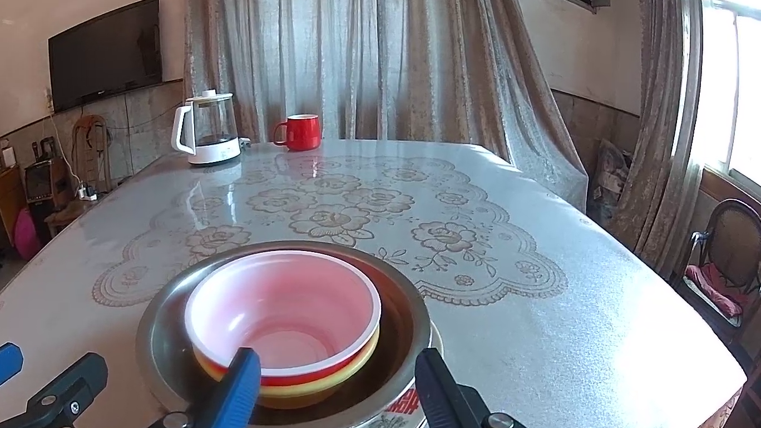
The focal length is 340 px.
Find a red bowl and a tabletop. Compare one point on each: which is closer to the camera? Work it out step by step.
Red bowl: at (283, 314), depth: about 25.0 cm
Tabletop: at (567, 320), depth: about 28.6 cm
Compare the depths: 25.0 < 28.6
Answer: red bowl
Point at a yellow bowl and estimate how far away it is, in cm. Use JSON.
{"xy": [327, 380], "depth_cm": 16.4}
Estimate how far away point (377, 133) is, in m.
1.914
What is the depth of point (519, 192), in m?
0.599
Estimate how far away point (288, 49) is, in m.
1.654
